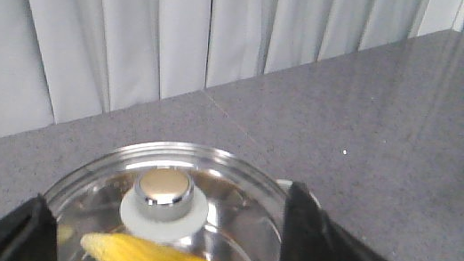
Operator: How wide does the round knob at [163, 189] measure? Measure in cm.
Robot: Approx. 4.1 centimeters
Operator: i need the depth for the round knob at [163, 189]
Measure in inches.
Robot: Approx. 12.5 inches
